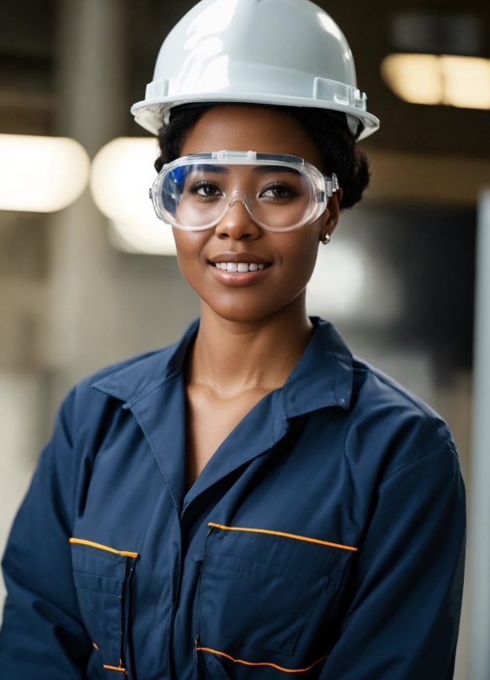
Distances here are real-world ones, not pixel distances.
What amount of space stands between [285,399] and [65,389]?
1719mm

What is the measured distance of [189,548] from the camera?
132 centimetres

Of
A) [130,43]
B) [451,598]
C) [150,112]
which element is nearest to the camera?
[451,598]

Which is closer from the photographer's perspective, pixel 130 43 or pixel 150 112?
pixel 150 112

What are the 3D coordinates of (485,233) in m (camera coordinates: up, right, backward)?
(0.41, 0.92, -2.92)

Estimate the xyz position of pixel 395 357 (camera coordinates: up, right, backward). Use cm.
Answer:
(-7, 59, -298)

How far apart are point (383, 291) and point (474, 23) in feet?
3.59

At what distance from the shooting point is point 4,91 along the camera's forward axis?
9.45ft

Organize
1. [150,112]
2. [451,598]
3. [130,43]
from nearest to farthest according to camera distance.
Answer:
[451,598]
[150,112]
[130,43]

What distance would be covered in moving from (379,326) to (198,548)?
1819mm

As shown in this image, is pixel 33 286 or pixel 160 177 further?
pixel 33 286

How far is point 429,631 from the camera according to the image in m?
1.22

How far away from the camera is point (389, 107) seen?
2.93 meters

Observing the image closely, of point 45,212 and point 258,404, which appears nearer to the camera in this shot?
point 258,404

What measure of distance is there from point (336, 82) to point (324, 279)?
1.54 meters

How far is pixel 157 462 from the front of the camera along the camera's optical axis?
4.72ft

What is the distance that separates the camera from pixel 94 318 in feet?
9.60

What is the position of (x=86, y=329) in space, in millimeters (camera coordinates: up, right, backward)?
(40, -609, -2925)

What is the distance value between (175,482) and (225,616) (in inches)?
9.7

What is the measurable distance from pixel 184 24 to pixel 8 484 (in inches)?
78.5

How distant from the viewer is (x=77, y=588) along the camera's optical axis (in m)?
1.46

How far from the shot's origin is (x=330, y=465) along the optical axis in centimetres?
132

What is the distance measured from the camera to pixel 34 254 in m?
2.92
